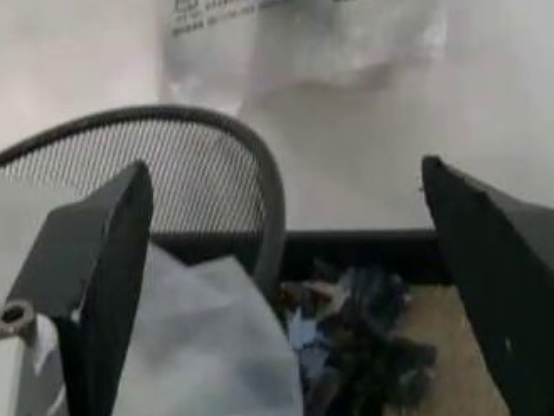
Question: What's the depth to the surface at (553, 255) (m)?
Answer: 0.091 m.

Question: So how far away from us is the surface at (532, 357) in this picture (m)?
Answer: 0.093 m.

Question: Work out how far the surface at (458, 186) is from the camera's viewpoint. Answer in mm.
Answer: 118 mm.

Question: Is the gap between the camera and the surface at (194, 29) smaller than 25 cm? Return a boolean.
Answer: False

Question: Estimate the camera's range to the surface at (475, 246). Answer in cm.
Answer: 11.1 cm.

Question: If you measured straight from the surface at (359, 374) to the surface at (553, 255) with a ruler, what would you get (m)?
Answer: 0.430 m.

